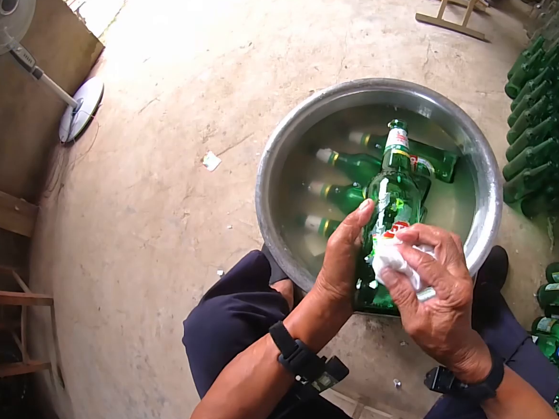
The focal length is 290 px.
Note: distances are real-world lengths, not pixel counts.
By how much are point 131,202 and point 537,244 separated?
1402 millimetres

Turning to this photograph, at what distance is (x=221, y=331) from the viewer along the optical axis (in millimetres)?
339

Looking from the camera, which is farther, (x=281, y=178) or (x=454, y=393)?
(x=281, y=178)

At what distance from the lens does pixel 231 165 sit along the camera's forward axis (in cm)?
94.2

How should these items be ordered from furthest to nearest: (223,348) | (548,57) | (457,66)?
(457,66) > (548,57) > (223,348)

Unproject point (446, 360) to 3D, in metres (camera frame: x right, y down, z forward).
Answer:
(0.155, 0.150, 0.224)

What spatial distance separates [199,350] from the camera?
0.343 meters

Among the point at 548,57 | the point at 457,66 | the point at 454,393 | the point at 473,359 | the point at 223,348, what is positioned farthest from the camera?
the point at 457,66

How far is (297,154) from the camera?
0.607 metres

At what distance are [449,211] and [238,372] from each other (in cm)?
49.9

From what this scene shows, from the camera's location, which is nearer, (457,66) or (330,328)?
(330,328)

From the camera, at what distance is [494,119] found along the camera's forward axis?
75.8cm

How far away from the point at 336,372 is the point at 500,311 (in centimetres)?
40.3

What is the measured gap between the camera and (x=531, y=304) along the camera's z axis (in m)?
0.589

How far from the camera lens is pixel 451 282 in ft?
0.725

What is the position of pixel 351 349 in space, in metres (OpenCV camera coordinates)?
(0.179, 0.381, 0.714)

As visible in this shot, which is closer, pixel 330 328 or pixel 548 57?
pixel 330 328

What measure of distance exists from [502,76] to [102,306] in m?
1.777

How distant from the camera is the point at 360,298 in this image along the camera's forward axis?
289 millimetres

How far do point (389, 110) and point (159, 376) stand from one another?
1067 millimetres

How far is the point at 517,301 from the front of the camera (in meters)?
0.611

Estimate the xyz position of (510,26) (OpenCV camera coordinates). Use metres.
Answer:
(0.976, -0.899, 0.840)

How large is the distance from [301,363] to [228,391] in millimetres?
93
